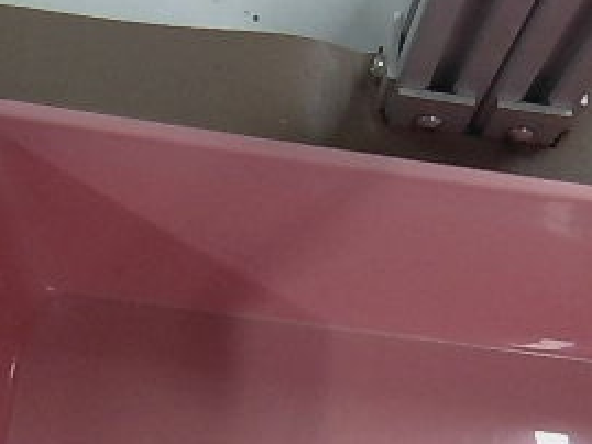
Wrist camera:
- When you look at this picture and think about how far things are from the camera, which would you say is nearer, the point at column 5, row 89 or the point at column 40, row 139?
- The point at column 40, row 139
- Compared with the point at column 465, row 392, is the point at column 168, row 150 closer to the camera?
- Yes
- Ranking the point at column 496, row 53 and the point at column 95, row 209 by distance from the camera, which comes out farther?
- The point at column 496, row 53
- how far away is the point at column 465, row 71 from the camera in this shot
- About 13.4 inches
- Based on this photo, what's the distance between the point at column 465, row 71 and the point at column 95, row 209?
- About 5.2 inches
- From the point at column 168, row 150, how far is the point at column 465, row 392?
- About 5.5 inches
